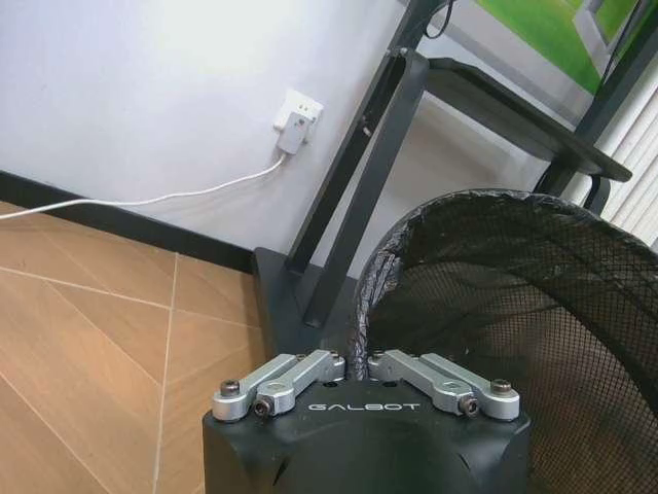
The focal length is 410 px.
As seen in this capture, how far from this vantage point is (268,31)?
0.790 m

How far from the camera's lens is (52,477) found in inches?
15.61

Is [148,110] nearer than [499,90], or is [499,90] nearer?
[499,90]

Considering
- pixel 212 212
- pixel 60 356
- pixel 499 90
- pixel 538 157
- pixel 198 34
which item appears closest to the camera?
pixel 60 356

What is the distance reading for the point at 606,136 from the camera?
999 mm

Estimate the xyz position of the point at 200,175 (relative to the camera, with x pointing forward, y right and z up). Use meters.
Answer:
(0.870, -0.279, 0.166)

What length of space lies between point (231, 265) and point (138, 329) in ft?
1.153

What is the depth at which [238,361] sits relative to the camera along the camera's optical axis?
26.98 inches

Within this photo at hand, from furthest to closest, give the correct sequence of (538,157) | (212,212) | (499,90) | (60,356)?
(538,157) → (212,212) → (499,90) → (60,356)

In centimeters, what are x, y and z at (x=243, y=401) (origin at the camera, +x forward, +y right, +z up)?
(14.0, -3.0, -5.2)

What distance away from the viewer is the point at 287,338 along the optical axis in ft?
2.148

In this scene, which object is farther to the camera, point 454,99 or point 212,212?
point 212,212

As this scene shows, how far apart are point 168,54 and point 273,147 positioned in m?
0.267

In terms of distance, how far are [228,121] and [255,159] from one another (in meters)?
0.095

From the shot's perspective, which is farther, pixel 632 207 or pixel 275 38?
pixel 632 207

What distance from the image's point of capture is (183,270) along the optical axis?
0.871 m

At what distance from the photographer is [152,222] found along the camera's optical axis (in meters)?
0.878

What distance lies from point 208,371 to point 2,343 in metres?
0.265

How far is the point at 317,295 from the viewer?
2.342 feet

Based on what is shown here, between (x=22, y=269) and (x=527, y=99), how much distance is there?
1138mm

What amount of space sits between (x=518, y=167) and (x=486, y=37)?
354 millimetres

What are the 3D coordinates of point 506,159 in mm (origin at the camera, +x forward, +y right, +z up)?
(1077, 471, 251)

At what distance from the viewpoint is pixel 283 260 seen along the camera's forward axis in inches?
36.76
